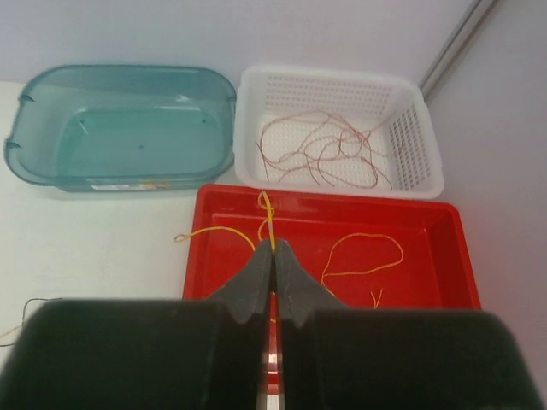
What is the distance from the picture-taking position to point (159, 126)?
67.7 cm

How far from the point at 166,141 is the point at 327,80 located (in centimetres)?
34.5

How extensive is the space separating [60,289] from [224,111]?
0.427m

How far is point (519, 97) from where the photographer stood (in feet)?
1.600

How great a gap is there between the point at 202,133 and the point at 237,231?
0.232 metres

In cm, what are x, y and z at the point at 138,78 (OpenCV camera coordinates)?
(-27.2, -24.4, 64.4)

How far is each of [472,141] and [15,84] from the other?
894 millimetres

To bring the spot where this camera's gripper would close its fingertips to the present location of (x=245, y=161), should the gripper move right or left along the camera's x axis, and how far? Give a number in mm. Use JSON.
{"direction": "left", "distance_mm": 52}

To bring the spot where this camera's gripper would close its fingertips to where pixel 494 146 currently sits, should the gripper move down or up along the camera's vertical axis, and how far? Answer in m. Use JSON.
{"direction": "up", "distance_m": 0.108}

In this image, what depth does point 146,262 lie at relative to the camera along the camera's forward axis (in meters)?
0.549

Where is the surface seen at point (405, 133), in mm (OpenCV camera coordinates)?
(262, -145, 691)

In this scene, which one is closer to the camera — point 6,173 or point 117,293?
point 117,293

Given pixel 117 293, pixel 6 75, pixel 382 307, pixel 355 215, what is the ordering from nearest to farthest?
pixel 117 293 < pixel 382 307 < pixel 355 215 < pixel 6 75

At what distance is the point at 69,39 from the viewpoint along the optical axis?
601 mm

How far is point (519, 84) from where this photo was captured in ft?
1.608

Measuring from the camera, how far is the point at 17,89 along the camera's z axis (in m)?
0.678

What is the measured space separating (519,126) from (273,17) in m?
0.420

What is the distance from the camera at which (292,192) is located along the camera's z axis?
0.543m

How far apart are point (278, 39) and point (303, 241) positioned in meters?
0.367

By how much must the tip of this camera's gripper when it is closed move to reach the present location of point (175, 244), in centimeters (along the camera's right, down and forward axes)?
(-17.5, 5.2, 42.0)

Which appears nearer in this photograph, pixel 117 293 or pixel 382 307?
pixel 117 293

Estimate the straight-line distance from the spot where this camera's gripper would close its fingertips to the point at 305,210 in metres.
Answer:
0.440

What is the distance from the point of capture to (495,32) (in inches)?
21.07

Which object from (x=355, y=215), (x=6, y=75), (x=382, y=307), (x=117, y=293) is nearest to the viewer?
(x=117, y=293)

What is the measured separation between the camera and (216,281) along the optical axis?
1.774 feet

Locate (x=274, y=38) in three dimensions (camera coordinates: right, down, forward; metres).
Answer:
(-0.007, -0.299, 0.603)

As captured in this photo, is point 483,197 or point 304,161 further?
point 304,161
